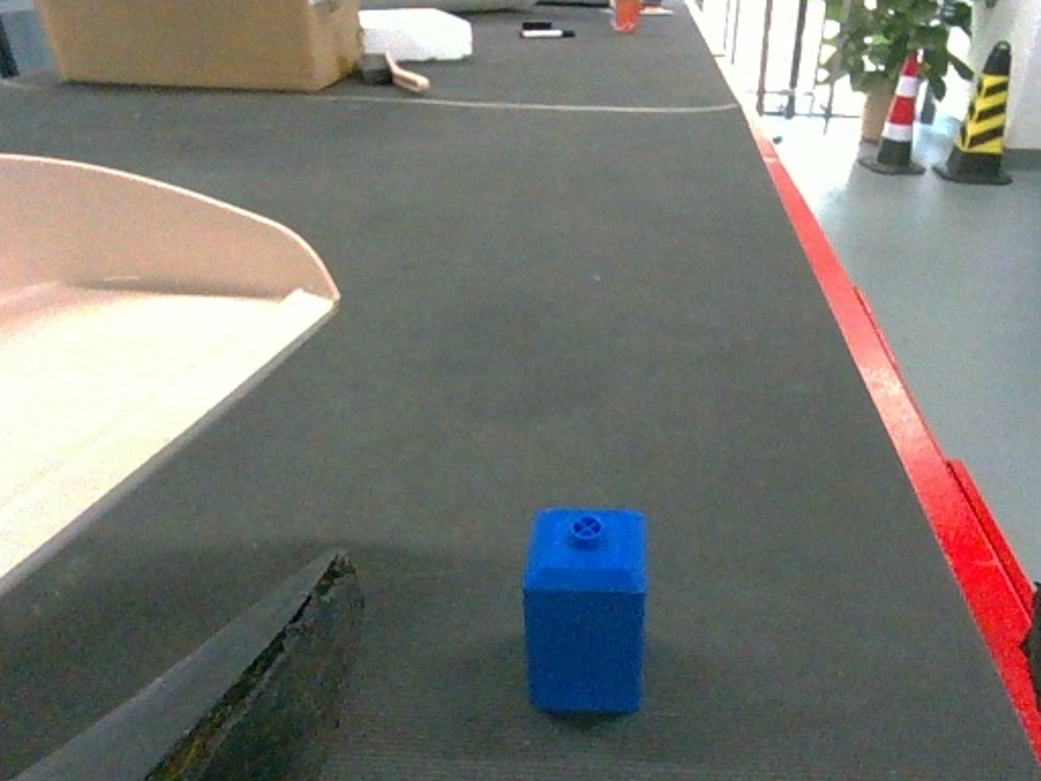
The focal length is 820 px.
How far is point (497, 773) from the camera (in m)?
0.309
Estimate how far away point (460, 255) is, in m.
0.790
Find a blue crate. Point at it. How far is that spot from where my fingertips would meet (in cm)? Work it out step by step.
Where the fingertips would meet: pixel (690, 588), depth ~ 10.1 cm
Blue crate: pixel (588, 580), depth ~ 30.0 cm
Forward = object depth - fingertip depth = 30.0 - 10.1 = 19.9 cm
Right of the fingertips ~ -2.0 cm
Down from the fingertips ~ 4.2 cm
Total distance = sqrt(forward**2 + right**2 + down**2) = sqrt(19.9**2 + (-2.0)**2 + 4.2**2) = 20.4 cm
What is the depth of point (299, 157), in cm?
105.6
